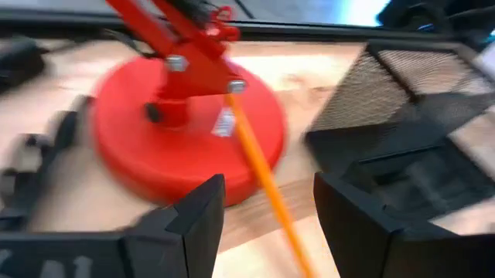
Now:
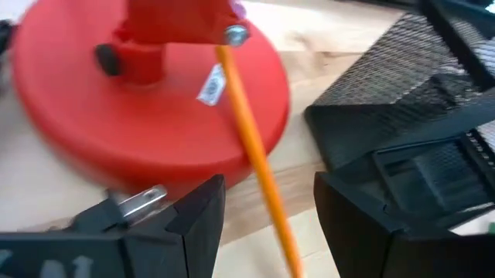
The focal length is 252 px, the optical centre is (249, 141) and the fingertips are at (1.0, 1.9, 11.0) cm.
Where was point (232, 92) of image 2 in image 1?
[238, 125]
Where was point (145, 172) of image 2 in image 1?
[178, 187]
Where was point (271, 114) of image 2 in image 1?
[271, 139]
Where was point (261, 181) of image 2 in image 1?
[268, 192]
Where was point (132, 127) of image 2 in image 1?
[170, 156]
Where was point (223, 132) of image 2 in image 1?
[234, 155]
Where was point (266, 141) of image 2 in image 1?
[269, 160]
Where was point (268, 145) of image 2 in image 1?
[271, 163]
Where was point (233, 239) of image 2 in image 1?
[247, 241]
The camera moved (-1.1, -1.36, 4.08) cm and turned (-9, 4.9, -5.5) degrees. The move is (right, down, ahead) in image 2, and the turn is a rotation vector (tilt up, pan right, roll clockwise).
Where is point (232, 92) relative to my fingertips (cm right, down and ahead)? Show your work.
Match in image 1: (238, 125)
Lens distortion: small
With the camera's turn undone = (238, 125) rotated by (9, -4.9, 5.5) degrees = (219, 82)
Parallax in x = 219 - 232 = -13 px
Pixels from centre = 219 - 249 = -30 px
Depth = (focal length * move right - pixels from centre * move ahead) / parallax = (252 * (-1.1) - (-30) * 4.08) / (-13) = (-277.2 - (-122.4)) / (-13) = -154.8 / (-13) = 11.9 cm
Right of the camera = (x - centre x) * depth / focal length = (232 - 249) * 11.9 / 252 = -0.8 cm
Down from the camera = (y - centre y) * depth / focal length = (92 - 141) * 11.9 / 252 = -2.3 cm
Offset = (right, down, depth) - fingertips = (-0.8, -2.3, 11.9) - (1.0, 1.9, 11.0) = (-1.8, -4.2, 0.9) cm
Between the fingers? no
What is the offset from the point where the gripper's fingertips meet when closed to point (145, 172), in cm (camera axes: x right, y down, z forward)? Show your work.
Match in image 1: (178, 187)
Lens distortion: small
With the camera's turn undone = (178, 187) rotated by (9, -4.9, 5.5) degrees = (153, 140)
Parallax in y = 140 - 172 = -32 px
Pixels from centre = 140 - 141 = -1 px
Depth = (focal length * move down - pixels from centre * move ahead) / parallax = (252 * (-1.36) - (-1) * 4.08) / (-32) = (-342.72 - (-4.08)) / (-32) = -338.64 / (-32) = 10.6 cm
Right of the camera = (x - centre x) * depth / focal length = (145 - 249) * 10.6 / 252 = -4.4 cm
Down from the camera = (y - centre y) * depth / focal length = (172 - 141) * 10.6 / 252 = 1.3 cm
Offset = (right, down, depth) - fingertips = (-4.4, 1.3, 10.6) - (1.0, 1.9, 11.0) = (-5.4, -0.6, -0.4) cm
Between the fingers? no
